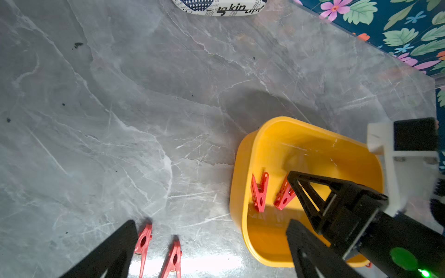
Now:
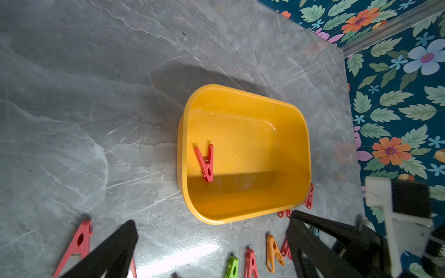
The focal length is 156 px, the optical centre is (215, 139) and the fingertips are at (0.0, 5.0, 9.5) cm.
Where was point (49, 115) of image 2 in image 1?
[136, 126]
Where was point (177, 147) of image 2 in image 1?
[234, 170]
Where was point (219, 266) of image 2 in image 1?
out of view
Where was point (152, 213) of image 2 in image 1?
[201, 230]
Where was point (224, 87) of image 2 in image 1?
[294, 120]
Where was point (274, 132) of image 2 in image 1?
[336, 169]
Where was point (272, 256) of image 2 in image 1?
out of view
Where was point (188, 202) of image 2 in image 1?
[244, 229]
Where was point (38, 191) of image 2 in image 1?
[119, 190]
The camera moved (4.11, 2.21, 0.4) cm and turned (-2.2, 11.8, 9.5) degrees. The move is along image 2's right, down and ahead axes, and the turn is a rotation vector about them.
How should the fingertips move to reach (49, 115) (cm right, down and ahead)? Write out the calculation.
Same point in image 1: (136, 126)
Lens distortion: small
With the camera's turn undone = (136, 126) rotated by (2.2, -11.8, -9.5) degrees = (88, 136)
Parallax in x = 88 - 49 = 39 px
Pixels from centre = 88 - 215 = -127 px
Depth = (focal length * move right - pixels from centre * move ahead) / parallax = (156 * 4.11 - (-127) * 0.4) / 39 = (641.16 - (-50.8)) / 39 = 691.96 / 39 = 17.7 cm
Right of the camera = (x - centre x) * depth / focal length = (49 - 215) * 17.7 / 156 = -18.8 cm
Down from the camera = (y - centre y) * depth / focal length = (115 - 139) * 17.7 / 156 = -2.7 cm
Offset = (right, down, depth) - fingertips = (-18.8, -2.7, 17.7) - (0.0, 5.0, 9.5) = (-18.8, -7.7, 8.2) cm
Would closing now pinch that exact spot? no
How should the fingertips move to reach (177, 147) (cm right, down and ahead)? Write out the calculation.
Same point in image 1: (234, 170)
Lens distortion: small
With the camera's turn undone = (234, 170) rotated by (2.2, -11.8, -9.5) degrees = (206, 163)
Parallax in x = 206 - 177 = 29 px
Pixels from centre = 206 - 215 = -9 px
Depth = (focal length * move right - pixels from centre * move ahead) / parallax = (156 * 4.11 - (-9) * 0.4) / 29 = (641.16 - (-3.6)) / 29 = 644.76 / 29 = 22.2 cm
Right of the camera = (x - centre x) * depth / focal length = (177 - 215) * 22.2 / 156 = -5.4 cm
Down from the camera = (y - centre y) * depth / focal length = (147 - 139) * 22.2 / 156 = 1.1 cm
Offset = (right, down, depth) - fingertips = (-5.4, 1.1, 22.2) - (0.0, 5.0, 9.5) = (-5.4, -3.9, 12.7) cm
Would closing now pinch that exact spot? no
